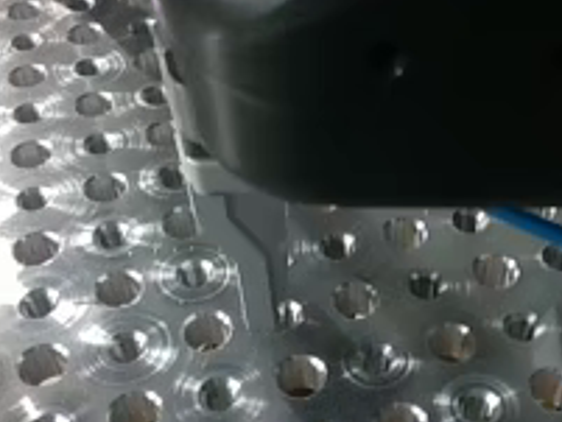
Prompt: Ranking the surface at (x=303, y=289) and the surface at (x=51, y=6) by distance from the camera, which comes out farther? Format: JSON
Response: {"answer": "surface at (x=51, y=6)"}

